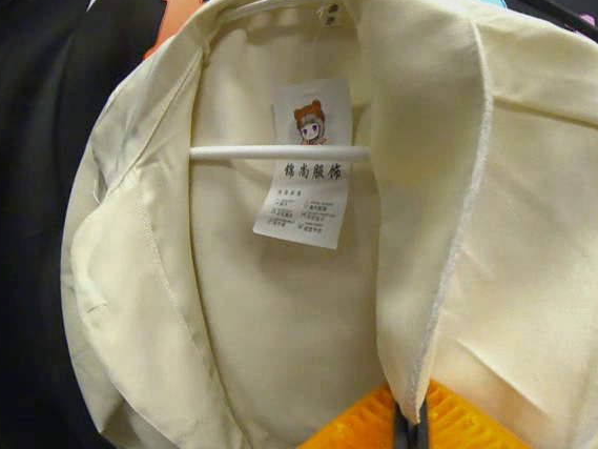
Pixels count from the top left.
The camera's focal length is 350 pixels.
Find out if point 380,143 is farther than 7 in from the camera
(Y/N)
N.
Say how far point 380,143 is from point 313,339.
About 4.7 in.
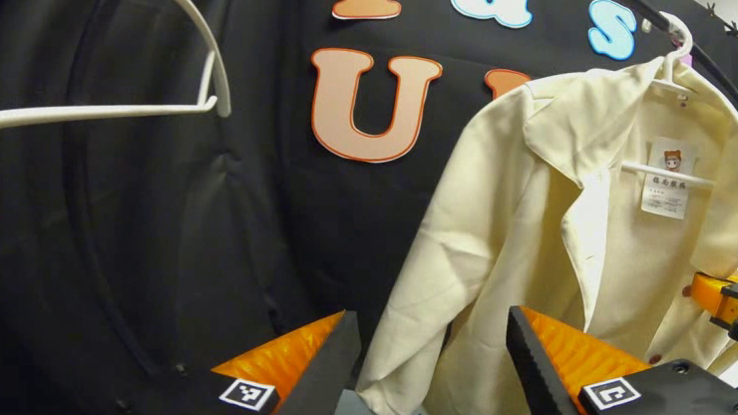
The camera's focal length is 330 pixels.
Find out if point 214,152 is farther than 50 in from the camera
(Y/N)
N.
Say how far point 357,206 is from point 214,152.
About 16.3 in.
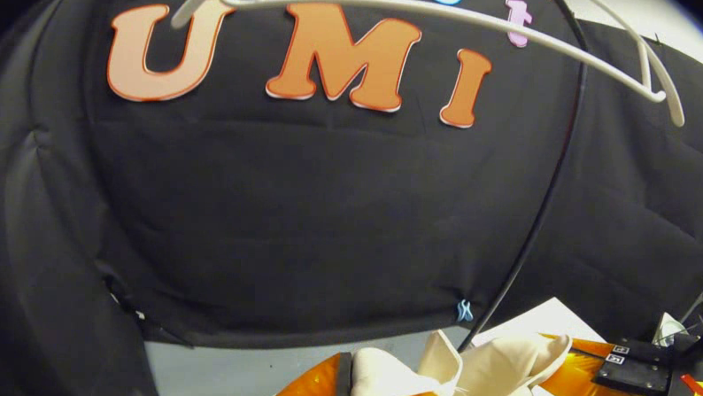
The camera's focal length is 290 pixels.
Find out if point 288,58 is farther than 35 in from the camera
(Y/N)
N.
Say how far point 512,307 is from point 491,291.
About 8.1 in.
